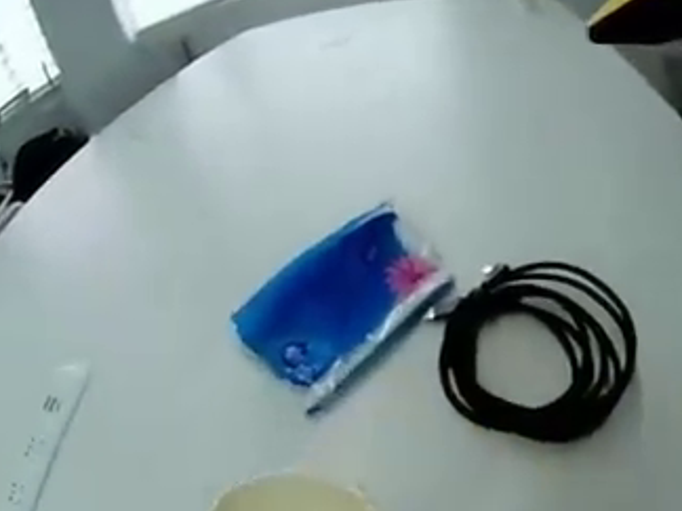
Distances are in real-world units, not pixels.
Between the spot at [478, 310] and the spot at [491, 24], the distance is 80.4 cm.
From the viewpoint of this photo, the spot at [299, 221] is 41.5 cm away.
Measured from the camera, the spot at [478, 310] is 27.2 cm away.
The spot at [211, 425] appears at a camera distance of 27.2 cm.
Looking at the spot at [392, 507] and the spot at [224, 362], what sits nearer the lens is the spot at [392, 507].
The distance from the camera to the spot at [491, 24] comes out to 82.9 cm.
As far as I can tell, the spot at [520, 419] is 20.7 cm from the camera.
